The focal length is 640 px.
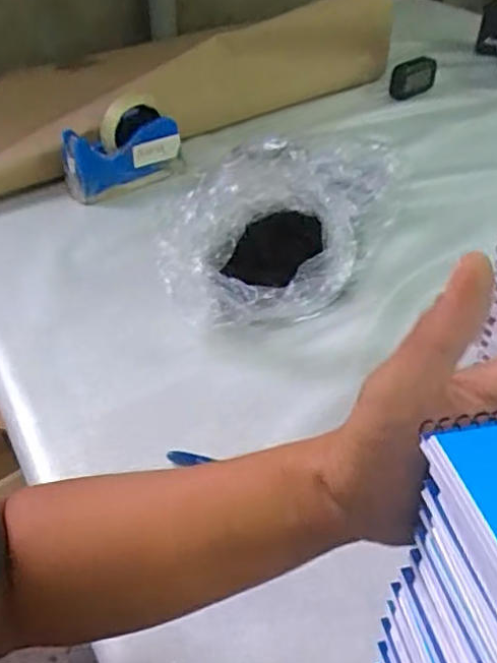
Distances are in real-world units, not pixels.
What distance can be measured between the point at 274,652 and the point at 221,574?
0.17 m

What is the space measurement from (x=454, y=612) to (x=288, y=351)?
42.9cm

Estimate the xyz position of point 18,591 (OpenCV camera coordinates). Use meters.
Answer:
(-0.114, 0.128, 0.314)

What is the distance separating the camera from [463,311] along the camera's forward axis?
19.6 cm

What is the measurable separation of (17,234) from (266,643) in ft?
1.96

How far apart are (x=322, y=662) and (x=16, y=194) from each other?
722 millimetres

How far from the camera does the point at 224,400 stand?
2.001 ft

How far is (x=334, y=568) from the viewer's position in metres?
0.46

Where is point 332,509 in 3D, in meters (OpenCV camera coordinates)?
(0.032, 0.068, 0.250)

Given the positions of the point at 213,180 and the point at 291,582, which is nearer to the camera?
the point at 291,582

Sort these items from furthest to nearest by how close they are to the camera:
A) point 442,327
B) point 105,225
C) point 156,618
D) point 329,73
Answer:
point 329,73, point 105,225, point 156,618, point 442,327

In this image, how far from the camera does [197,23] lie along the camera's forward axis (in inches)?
65.65

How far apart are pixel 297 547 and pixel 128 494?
0.09 meters

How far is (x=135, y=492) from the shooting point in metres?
0.32

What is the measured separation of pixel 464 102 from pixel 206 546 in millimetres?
1026

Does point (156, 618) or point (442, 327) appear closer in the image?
point (442, 327)

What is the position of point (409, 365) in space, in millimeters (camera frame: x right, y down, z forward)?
(51, 11, 208)

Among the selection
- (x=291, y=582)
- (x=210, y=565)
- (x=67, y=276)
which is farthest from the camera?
(x=67, y=276)

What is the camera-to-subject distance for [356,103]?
107.7cm

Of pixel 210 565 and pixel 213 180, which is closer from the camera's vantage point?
pixel 210 565

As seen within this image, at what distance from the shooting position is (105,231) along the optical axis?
79.7 centimetres

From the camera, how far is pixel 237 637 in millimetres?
434

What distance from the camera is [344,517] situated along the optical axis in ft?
0.82
